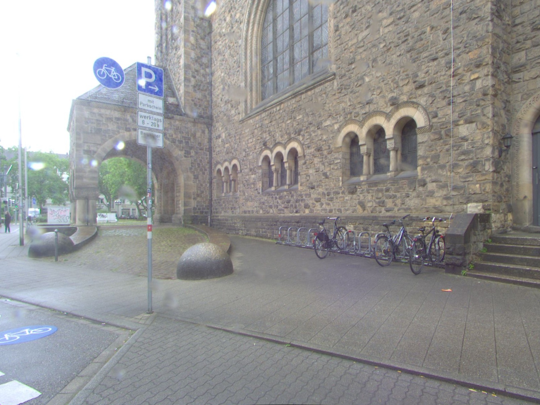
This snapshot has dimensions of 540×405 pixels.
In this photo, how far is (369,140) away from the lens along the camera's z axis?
409 inches

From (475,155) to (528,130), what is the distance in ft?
4.62

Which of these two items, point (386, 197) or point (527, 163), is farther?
point (386, 197)

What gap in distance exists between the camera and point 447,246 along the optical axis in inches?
266

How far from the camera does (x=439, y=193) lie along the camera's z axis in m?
8.15

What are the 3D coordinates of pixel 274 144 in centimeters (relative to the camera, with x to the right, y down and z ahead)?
(22, -246, 1466)

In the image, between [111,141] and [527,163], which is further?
[111,141]

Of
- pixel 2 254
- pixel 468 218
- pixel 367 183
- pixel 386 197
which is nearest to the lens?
pixel 468 218

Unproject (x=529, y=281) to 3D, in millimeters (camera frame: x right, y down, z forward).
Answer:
(4583, 1340, 5609)

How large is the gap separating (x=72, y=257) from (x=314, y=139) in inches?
354

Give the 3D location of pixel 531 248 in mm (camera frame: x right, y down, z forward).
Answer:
(5170, 870, 6293)

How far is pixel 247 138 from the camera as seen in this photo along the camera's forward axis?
55.6 feet

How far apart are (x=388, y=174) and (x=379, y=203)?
858 mm

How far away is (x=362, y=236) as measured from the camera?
1008 cm

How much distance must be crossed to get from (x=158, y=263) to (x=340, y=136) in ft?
22.8

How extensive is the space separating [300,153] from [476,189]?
6.86m

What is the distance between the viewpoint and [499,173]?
7.34m

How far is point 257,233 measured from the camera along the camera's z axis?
618 inches

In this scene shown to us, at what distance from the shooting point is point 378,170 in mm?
10274

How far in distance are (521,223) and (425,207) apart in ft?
6.97

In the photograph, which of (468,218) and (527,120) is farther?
(527,120)

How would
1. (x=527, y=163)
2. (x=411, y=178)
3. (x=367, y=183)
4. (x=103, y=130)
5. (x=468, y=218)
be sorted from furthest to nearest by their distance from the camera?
(x=103, y=130)
(x=367, y=183)
(x=411, y=178)
(x=527, y=163)
(x=468, y=218)

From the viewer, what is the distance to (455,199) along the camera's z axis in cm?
781
